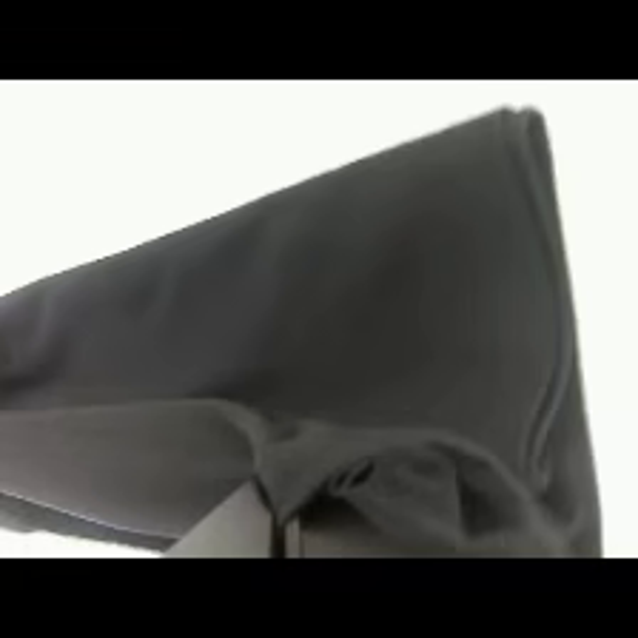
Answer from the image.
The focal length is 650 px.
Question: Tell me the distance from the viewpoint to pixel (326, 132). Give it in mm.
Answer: The range from the camera to pixel (326, 132) is 245 millimeters.

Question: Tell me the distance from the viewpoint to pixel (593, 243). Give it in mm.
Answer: The range from the camera to pixel (593, 243) is 195 millimeters.

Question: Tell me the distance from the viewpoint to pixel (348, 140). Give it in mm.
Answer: The range from the camera to pixel (348, 140) is 239 millimeters.

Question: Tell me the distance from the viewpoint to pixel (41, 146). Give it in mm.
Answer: The range from the camera to pixel (41, 146) is 369 millimeters.

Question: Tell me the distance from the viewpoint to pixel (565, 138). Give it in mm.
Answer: The range from the camera to pixel (565, 138) is 193 millimeters.

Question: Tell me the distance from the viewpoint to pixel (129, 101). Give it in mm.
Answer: The range from the camera to pixel (129, 101) is 312 millimeters.

